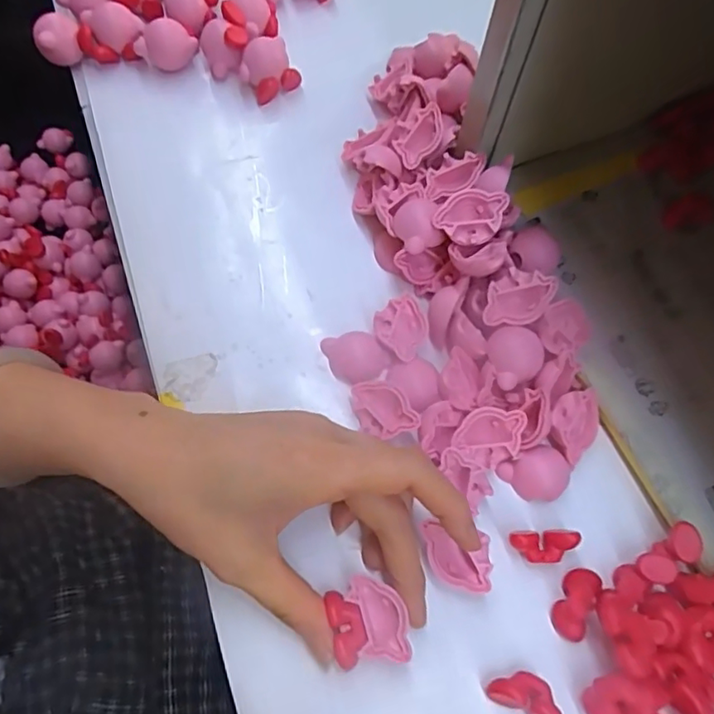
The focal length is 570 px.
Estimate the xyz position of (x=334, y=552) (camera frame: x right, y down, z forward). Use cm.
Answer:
(-1.1, 9.1, 26.6)

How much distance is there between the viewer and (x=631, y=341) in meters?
0.296

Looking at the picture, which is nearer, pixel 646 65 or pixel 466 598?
pixel 466 598

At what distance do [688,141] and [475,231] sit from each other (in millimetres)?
164

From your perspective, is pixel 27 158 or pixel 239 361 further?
pixel 27 158

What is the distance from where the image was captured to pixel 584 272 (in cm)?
31.2

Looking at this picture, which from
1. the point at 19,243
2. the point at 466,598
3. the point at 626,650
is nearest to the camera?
the point at 626,650

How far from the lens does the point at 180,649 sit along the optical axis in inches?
13.73

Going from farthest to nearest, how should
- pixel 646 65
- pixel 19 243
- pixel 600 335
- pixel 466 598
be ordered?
pixel 19 243
pixel 646 65
pixel 600 335
pixel 466 598

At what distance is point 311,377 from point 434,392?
2.55 inches

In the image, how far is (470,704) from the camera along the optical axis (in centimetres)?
24.4

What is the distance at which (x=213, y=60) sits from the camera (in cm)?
37.0

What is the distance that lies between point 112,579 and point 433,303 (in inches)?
10.74

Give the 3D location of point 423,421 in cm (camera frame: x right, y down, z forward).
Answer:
(3.1, 3.0, 26.9)

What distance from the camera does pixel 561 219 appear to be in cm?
32.3

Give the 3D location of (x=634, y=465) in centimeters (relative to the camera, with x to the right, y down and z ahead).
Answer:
(13.4, 5.3, 27.6)

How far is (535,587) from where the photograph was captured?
0.266 m

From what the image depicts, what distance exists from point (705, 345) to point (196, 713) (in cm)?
35.2

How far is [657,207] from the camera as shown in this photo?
32.8cm

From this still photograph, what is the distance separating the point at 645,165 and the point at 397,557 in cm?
26.8

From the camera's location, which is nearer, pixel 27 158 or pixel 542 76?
pixel 542 76

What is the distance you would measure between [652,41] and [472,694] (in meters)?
0.362

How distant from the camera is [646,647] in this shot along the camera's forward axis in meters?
0.231
